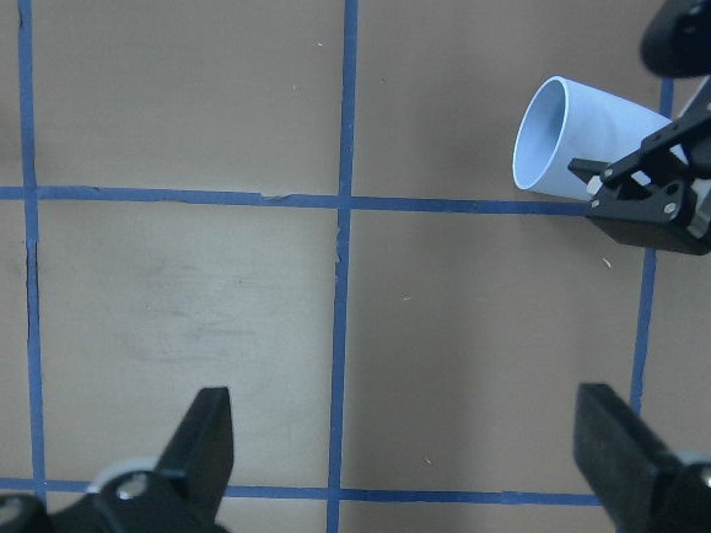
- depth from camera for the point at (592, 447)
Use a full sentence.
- The estimated depth of the point at (592, 447) from the camera is 0.128 m.
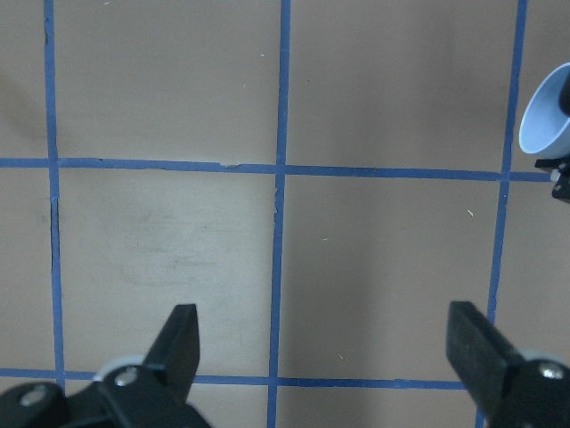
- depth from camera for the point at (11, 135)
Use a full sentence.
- The estimated depth of the point at (11, 135) from the camera is 0.440 m.
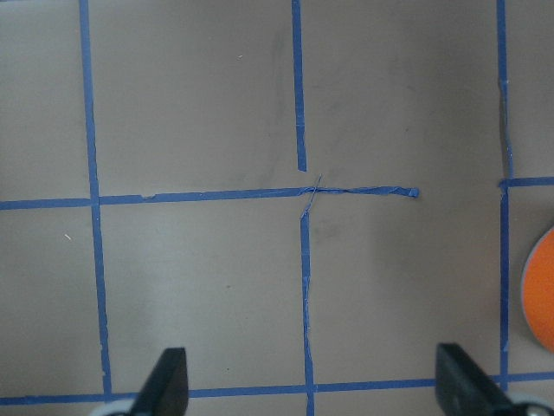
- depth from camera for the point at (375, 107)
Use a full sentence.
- The estimated depth of the point at (375, 107) from the camera is 0.469 m.
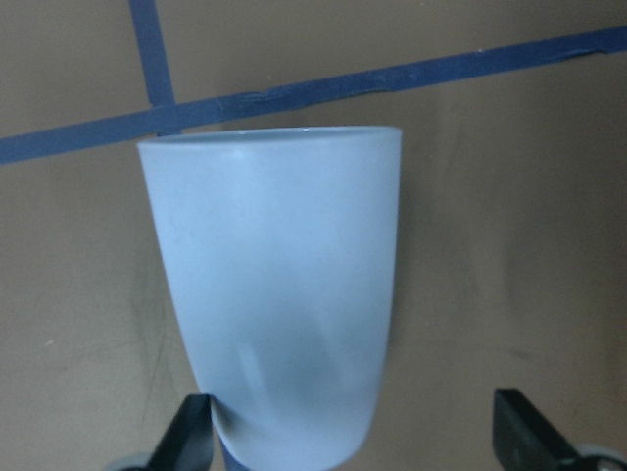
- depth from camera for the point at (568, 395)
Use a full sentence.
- The estimated depth of the point at (568, 395) from the camera is 0.203 m.
